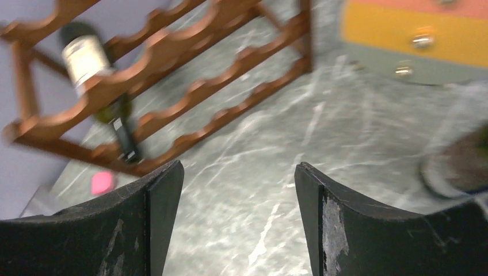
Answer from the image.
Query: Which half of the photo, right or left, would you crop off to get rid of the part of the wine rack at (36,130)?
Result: Left.
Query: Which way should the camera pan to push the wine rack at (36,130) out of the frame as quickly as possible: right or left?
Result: Right.
